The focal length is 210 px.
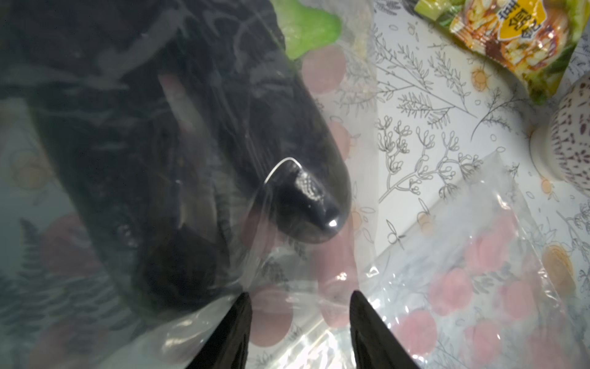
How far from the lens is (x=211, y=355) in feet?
0.202

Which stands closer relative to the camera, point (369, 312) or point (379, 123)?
point (369, 312)

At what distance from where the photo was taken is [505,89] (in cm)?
18.4

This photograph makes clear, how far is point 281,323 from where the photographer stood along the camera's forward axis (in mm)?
108

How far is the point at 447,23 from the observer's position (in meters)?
0.154

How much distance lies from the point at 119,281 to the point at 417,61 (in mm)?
223

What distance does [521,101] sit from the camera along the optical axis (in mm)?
187

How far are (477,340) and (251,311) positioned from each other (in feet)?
0.518

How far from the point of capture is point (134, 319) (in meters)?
0.091

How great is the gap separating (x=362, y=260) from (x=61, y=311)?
142 millimetres

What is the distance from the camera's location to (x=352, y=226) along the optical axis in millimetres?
126

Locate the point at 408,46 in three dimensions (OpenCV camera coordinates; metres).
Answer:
(0.084, -0.098, 0.158)

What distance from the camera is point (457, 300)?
0.460 feet

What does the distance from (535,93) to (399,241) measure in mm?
169

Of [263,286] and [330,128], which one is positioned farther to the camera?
[330,128]

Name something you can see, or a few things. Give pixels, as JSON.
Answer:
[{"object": "eggplant", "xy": [197, 134]}]

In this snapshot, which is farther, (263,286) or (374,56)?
(374,56)

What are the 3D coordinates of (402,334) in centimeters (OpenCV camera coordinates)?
(6.4, 8.6, 12.6)
